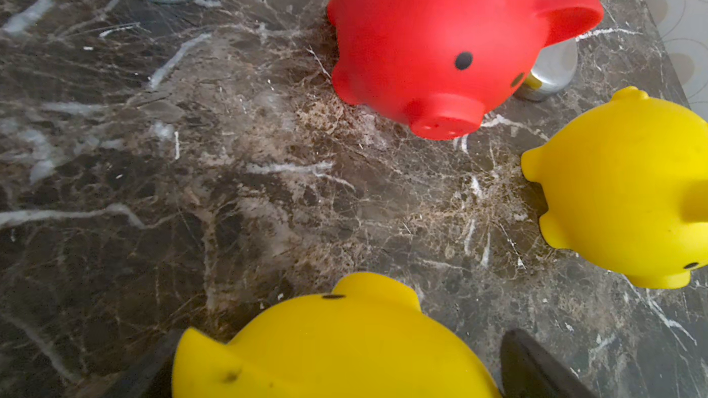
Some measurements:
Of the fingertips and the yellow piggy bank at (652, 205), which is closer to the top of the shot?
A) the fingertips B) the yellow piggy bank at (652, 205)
B)
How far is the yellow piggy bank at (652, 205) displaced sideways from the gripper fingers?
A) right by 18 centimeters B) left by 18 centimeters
A)
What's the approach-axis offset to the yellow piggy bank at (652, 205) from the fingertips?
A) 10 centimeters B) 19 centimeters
A)
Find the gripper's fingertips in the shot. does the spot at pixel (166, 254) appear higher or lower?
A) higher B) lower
A)
